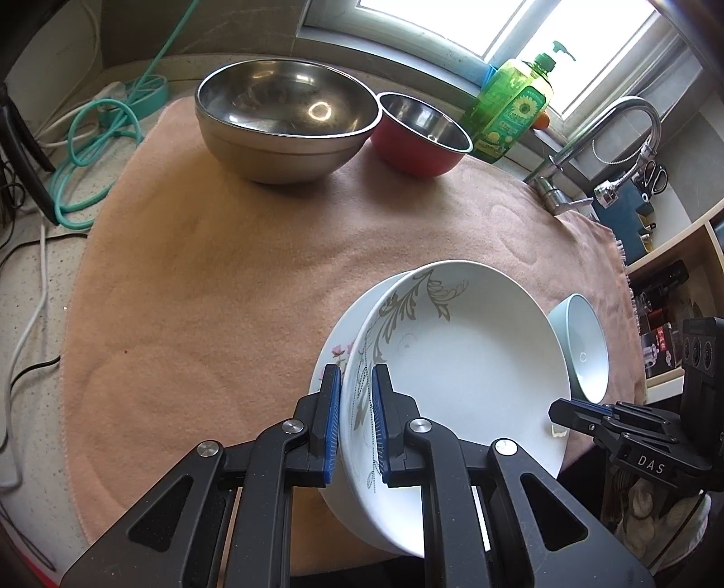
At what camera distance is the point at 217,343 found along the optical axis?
0.501ft

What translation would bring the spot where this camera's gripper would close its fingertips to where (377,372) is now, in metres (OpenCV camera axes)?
(0.008, -0.006, -0.020)

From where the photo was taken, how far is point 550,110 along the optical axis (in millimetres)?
487

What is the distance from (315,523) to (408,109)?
39.0cm

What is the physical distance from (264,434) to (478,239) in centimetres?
26.5

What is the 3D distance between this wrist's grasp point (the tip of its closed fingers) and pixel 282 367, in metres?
0.054

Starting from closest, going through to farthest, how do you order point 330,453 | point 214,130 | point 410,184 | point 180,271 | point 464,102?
point 330,453, point 214,130, point 180,271, point 410,184, point 464,102

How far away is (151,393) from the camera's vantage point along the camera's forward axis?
0.415 feet

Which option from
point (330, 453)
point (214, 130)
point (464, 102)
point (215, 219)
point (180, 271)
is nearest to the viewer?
point (330, 453)

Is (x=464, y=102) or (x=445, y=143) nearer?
(x=445, y=143)

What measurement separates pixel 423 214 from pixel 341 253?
9.9 cm

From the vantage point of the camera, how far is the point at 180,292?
0.503 ft

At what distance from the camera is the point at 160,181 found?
170 millimetres

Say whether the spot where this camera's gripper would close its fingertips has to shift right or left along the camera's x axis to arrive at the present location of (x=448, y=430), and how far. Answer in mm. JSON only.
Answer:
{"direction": "right", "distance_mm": 28}

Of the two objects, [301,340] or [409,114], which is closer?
[301,340]

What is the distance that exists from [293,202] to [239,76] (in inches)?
5.16

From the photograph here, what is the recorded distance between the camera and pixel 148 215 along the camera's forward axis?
15.8cm

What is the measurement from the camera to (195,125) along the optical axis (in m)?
0.202

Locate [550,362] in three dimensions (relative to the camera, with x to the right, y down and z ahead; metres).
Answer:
(0.149, 0.048, 0.174)

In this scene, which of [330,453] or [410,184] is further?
[410,184]

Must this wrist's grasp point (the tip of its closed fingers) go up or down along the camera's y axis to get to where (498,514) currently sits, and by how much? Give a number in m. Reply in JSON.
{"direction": "down", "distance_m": 0.020}

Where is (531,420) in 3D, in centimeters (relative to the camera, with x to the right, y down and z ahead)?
(13.2, 9.0, 16.6)

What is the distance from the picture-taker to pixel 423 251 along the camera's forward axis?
0.757ft

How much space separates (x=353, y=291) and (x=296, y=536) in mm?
171

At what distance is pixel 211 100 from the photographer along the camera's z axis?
0.489ft

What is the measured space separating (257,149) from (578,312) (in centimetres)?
31.7

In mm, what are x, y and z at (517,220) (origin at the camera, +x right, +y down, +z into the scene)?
(217, -109, 320)
